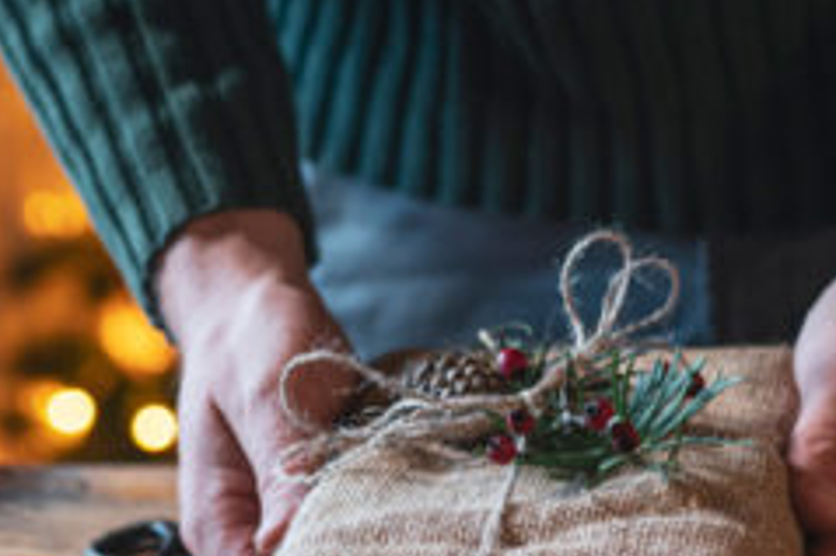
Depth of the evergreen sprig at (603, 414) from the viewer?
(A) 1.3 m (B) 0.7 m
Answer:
A
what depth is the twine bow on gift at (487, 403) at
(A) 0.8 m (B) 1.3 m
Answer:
B
